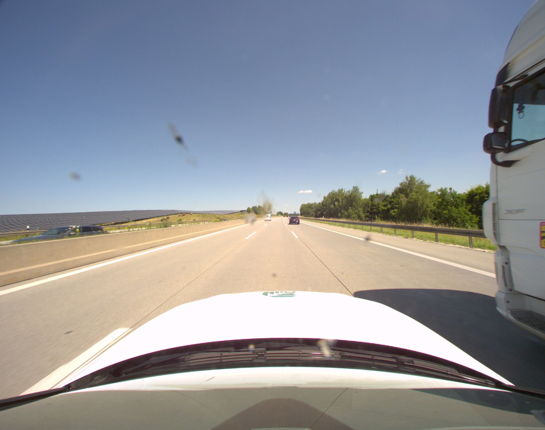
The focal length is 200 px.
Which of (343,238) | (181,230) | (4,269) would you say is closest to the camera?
(4,269)

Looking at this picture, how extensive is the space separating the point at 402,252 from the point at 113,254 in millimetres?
11249

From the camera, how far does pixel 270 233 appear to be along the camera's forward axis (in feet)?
56.2

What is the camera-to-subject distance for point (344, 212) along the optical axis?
242 ft

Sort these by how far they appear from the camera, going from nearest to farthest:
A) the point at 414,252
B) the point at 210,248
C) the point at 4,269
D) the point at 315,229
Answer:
1. the point at 4,269
2. the point at 414,252
3. the point at 210,248
4. the point at 315,229

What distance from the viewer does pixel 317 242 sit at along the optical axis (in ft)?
36.7

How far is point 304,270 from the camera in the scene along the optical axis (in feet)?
18.4

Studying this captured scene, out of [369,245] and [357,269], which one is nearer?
[357,269]

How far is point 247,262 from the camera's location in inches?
263

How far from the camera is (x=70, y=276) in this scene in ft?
17.7

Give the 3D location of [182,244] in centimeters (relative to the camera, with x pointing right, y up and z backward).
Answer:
(-512, -168, -1110)

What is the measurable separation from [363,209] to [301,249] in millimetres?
62091

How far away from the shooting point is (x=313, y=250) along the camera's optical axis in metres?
8.77

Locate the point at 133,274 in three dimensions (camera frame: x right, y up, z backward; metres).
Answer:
(-3.80, -1.60, -5.43)

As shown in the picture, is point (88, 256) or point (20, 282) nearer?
point (20, 282)

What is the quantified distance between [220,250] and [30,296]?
5.55 metres

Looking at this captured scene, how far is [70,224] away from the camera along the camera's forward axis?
56.5 metres

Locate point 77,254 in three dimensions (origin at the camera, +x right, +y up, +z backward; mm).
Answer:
(-6343, -1295, -6511)

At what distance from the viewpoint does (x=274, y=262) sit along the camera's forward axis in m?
6.54

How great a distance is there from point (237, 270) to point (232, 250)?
3.55m

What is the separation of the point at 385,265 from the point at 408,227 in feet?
31.6

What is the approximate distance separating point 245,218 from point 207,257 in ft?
119

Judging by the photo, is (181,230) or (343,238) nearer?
(343,238)
